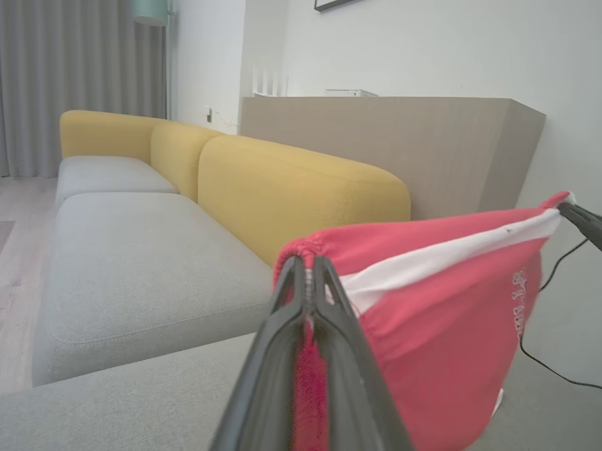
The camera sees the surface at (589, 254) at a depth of thirty inches.
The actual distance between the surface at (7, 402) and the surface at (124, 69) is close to one hundred forty inches.
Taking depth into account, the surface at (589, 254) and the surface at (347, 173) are twenty-seven inches apart.
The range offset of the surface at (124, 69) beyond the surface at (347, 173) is ninety-one inches.
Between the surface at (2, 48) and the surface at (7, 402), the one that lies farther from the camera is the surface at (2, 48).
